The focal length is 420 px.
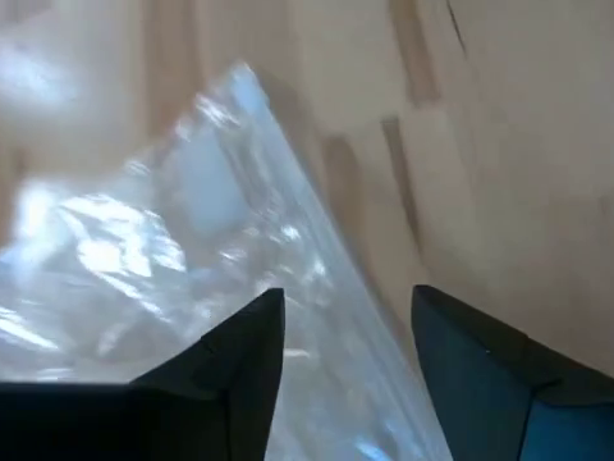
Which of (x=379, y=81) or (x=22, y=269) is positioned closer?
(x=379, y=81)

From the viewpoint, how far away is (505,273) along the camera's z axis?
11.8 cm

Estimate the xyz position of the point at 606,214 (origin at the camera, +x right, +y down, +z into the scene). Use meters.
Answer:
(0.081, -0.004, 0.111)

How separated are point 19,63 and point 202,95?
0.414ft

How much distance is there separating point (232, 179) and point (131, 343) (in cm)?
7.6

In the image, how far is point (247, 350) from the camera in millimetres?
69

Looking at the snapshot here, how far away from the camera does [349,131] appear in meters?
0.142

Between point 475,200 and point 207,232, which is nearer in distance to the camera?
point 475,200

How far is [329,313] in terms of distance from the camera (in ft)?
0.443

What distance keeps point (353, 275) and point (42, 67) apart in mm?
196

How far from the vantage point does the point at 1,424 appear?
0.115 ft

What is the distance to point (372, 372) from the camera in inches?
4.99

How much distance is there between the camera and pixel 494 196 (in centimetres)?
12.2

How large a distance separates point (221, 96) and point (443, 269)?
0.351ft

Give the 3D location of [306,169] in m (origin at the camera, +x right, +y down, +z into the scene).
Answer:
(0.000, -0.021, 0.146)

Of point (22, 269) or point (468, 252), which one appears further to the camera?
point (22, 269)

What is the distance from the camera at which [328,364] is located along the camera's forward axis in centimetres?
13.2
